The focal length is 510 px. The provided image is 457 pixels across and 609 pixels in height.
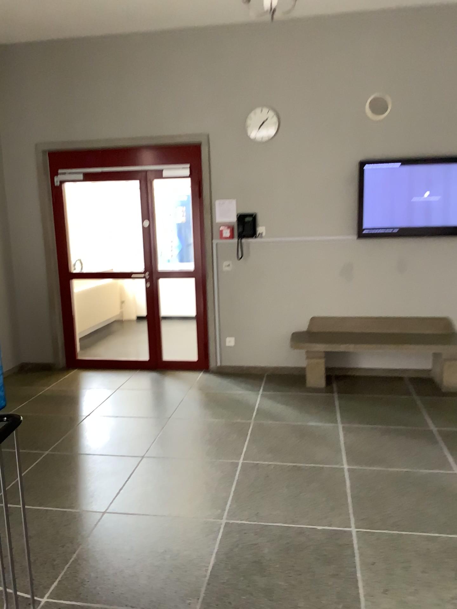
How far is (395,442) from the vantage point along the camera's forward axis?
3611mm

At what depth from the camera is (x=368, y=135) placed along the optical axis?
4.93 metres

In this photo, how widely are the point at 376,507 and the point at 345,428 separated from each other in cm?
108

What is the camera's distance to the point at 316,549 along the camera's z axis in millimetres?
2482

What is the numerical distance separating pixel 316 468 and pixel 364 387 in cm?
164

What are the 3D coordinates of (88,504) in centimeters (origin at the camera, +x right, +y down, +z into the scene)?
(-81, 120, 295)

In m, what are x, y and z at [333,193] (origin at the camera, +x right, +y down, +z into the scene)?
(1.04, -1.04, 4.99)

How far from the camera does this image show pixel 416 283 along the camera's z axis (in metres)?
5.00

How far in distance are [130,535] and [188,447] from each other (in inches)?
40.8

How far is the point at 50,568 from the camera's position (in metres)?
2.41

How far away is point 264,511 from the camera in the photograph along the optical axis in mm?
2814

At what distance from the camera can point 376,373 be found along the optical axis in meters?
4.95

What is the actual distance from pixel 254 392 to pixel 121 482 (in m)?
1.90

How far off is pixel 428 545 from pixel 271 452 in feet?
4.12

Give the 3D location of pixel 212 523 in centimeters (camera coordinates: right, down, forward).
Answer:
(-8, 121, 272)

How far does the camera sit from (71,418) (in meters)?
4.22

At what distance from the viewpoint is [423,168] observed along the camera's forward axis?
474 cm

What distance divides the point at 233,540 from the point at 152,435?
1438 millimetres
